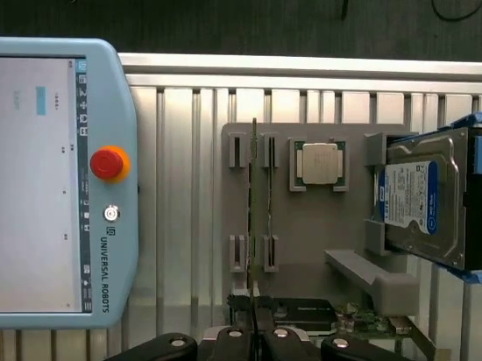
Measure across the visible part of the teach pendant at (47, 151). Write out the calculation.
True size ≈ 29.3 cm
Edges: (47, 38), (47, 328)
Size in pixels = 328 − 38 = 290 px
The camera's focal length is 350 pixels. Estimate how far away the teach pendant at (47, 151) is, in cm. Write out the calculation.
Depth = focal length × true size / size in pixels = 350 × 29.3 / 290 = 35.4 cm
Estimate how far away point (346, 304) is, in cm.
38.9
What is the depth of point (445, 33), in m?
1.27
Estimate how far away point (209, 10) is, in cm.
122.1
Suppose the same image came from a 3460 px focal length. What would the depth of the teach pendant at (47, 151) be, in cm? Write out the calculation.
Depth = focal length × true size / size in pixels = 3460 × 29.3 / 290 = 349.6 cm
